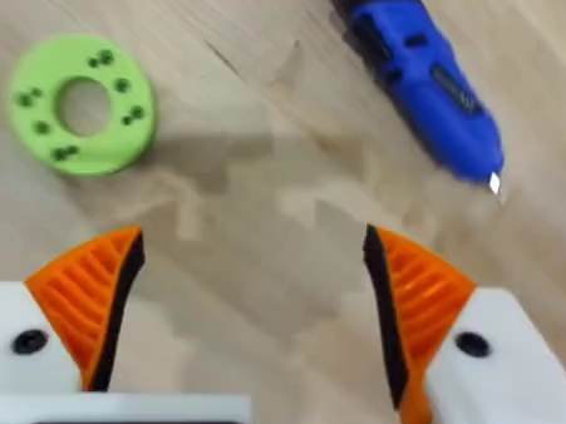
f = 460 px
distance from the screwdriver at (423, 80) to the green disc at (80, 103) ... 22.9 centimetres
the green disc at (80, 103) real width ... 8.9 centimetres
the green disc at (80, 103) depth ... 30.9 centimetres
